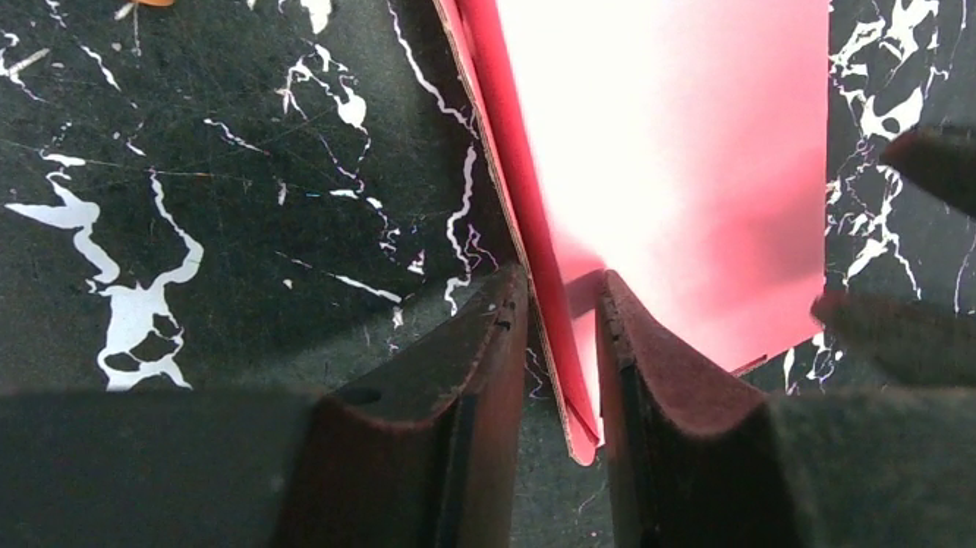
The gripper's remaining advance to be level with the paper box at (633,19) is 2.6 centimetres.
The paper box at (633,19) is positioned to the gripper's right.
